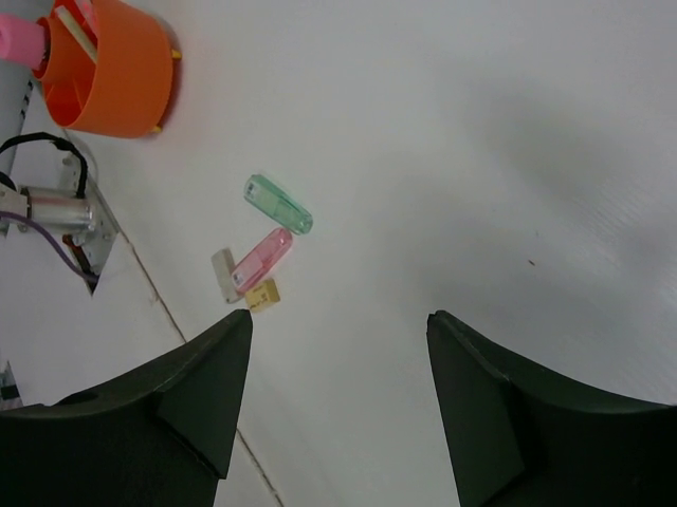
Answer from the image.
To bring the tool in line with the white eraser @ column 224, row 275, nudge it left.
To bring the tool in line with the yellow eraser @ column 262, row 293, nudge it left.
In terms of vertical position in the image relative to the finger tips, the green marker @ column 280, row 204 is further up.
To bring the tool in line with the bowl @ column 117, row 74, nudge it left.
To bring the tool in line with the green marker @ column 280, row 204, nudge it left.
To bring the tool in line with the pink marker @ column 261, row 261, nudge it left.
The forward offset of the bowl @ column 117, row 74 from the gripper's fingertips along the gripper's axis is 0.330 m.
